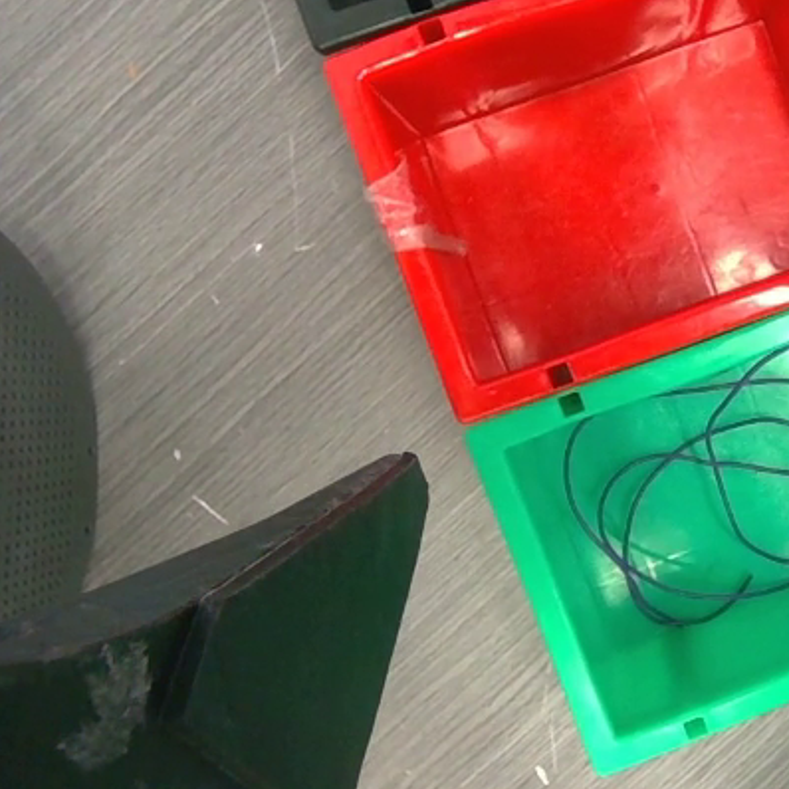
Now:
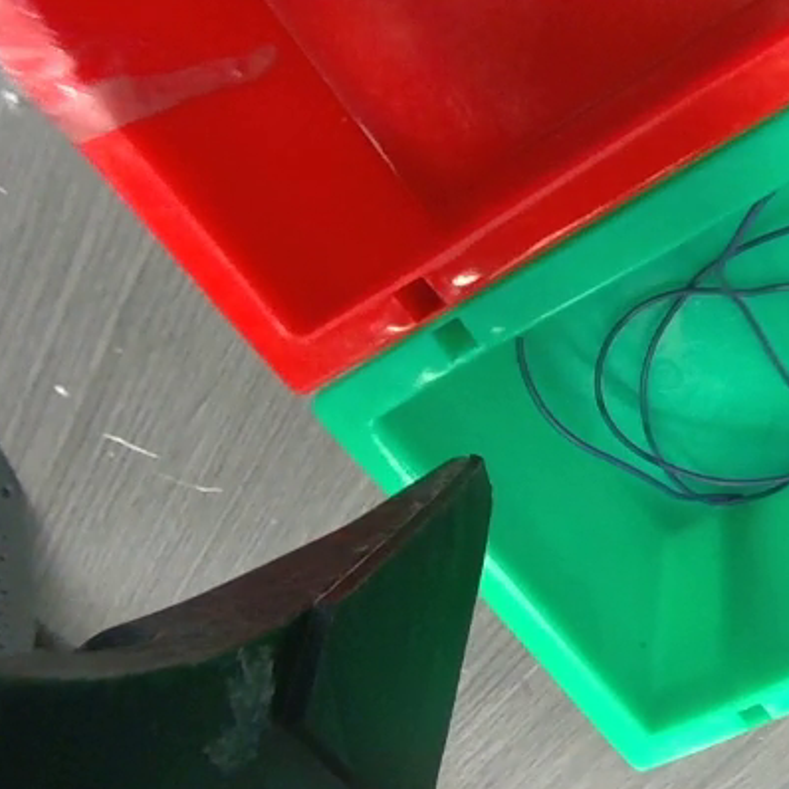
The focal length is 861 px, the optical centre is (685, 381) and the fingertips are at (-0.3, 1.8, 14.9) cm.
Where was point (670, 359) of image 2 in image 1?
[649, 505]
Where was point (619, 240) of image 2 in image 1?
[681, 365]
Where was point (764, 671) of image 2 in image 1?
[704, 699]
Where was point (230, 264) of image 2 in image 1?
[453, 333]
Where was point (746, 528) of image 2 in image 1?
[683, 646]
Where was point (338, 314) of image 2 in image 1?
[506, 376]
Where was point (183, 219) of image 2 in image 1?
[438, 302]
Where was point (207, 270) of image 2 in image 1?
[437, 332]
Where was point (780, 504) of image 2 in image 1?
[710, 628]
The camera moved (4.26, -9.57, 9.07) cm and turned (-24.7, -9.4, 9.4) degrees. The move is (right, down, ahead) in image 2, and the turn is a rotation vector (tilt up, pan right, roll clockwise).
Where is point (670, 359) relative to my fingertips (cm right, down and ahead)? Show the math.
In image 1: (649, 505)
Lens distortion: small
With the camera's turn undone = (649, 505) rotated by (24.7, 9.4, -9.4) degrees = (783, 119)
Shift in y = 119 - 359 = -240 px
Pixels from centre = 119 - 381 = -262 px
Depth = (focal length × move down - pixels from centre × move ahead) / shift = (861 × (-9.57) - (-262) × 9.07) / (-240) = (-8239.77 - (-2376.34)) / (-240) = -5863.43 / (-240) = 24.4 cm
Right of the camera = (x - centre x) × depth / focal length = (670 - 685) × 24.4 / 861 = -0.4 cm
Down from the camera = (y - centre y) × depth / focal length = (359 - 381) × 24.4 / 861 = -0.6 cm
From the fingertips = (right, down, depth) - fingertips = (-0.4, -0.6, 24.4) - (-0.3, 1.8, 14.9) = (-0.1, -2.4, 9.5) cm
Would the fingertips close on that exact spot? no
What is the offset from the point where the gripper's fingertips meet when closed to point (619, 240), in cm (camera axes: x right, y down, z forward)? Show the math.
In image 1: (681, 365)
Lens distortion: small
With the camera's turn undone = (681, 365) rotated by (24.7, 9.4, -9.4) degrees = (796, -48)
Shift in y = -48 - 240 = -288 px
Pixels from centre = -48 - 381 = -429 px
Depth = (focal length × move down - pixels from centre × move ahead) / shift = (861 × (-9.57) - (-429) × 9.07) / (-288) = (-8239.77 - (-3891.03)) / (-288) = -4348.74 / (-288) = 15.1 cm
Right of the camera = (x - centre x) × depth / focal length = (619 - 685) × 15.1 / 861 = -1.2 cm
Down from the camera = (y - centre y) × depth / focal length = (240 - 381) × 15.1 / 861 = -2.5 cm
From the fingertips = (right, down, depth) - fingertips = (-1.2, -2.5, 15.1) - (-0.3, 1.8, 14.9) = (-0.9, -4.3, 0.2) cm
Would the fingertips close on that exact spot? no
